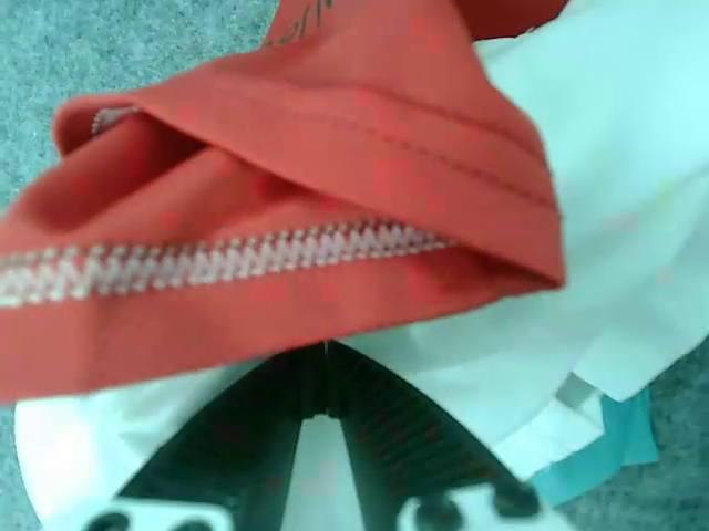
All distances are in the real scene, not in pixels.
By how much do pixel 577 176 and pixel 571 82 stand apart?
0.071 feet

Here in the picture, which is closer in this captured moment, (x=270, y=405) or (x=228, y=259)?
(x=228, y=259)

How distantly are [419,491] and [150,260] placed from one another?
55 mm

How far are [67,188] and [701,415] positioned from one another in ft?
0.753

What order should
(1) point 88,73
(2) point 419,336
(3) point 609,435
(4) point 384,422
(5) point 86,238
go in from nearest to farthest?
(5) point 86,238 < (4) point 384,422 < (2) point 419,336 < (3) point 609,435 < (1) point 88,73

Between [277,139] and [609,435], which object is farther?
[609,435]

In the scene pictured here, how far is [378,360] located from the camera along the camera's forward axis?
0.129 metres

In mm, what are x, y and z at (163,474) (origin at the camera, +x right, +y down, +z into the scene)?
(-32, 35, 85)

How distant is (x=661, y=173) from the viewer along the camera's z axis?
0.109m

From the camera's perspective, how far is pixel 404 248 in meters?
0.080

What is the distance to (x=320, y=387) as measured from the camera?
0.387 ft

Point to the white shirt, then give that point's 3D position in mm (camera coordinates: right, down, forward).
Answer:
(619, 220), at (59, -10, 112)

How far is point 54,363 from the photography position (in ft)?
0.206

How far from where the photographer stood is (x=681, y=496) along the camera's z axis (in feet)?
0.665

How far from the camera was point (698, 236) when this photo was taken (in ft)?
0.468

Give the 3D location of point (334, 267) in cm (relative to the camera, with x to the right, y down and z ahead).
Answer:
(-0.3, 0.0, 7.8)

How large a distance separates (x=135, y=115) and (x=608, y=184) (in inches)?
3.76

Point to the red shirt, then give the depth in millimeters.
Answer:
(332,165), 74 millimeters

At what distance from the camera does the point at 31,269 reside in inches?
2.51
